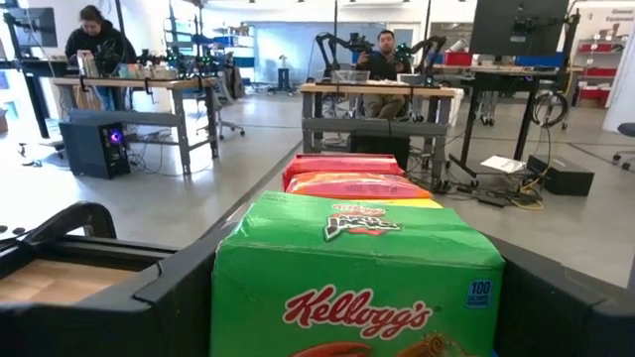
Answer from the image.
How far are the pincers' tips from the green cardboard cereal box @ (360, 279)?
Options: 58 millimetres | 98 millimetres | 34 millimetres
34 millimetres
